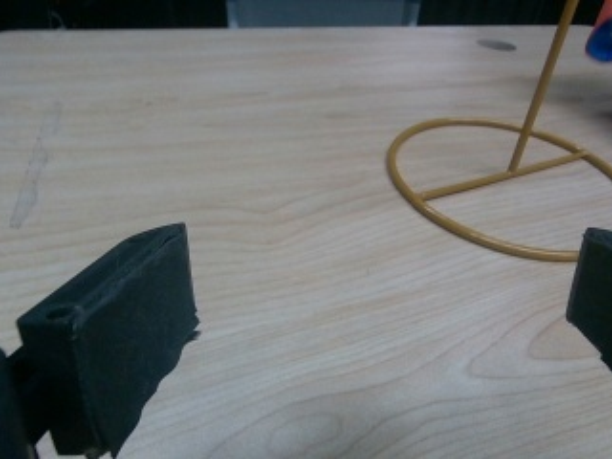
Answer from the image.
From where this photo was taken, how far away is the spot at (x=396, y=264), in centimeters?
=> 20.1
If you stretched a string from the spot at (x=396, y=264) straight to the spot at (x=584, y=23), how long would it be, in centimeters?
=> 156.3
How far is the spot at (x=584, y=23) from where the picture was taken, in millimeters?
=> 1290
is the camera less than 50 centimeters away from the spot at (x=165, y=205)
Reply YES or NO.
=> YES
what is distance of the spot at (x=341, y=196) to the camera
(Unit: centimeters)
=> 24.4
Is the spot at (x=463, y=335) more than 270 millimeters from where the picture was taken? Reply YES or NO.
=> NO
